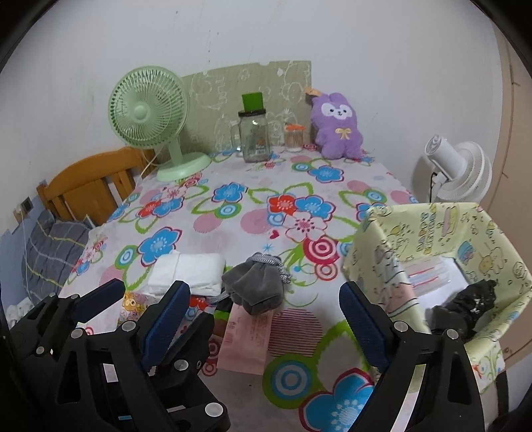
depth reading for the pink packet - 0.156 m
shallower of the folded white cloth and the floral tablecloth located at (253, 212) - the folded white cloth
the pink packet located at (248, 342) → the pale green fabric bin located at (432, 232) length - 0.232 m
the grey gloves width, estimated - 0.058 m
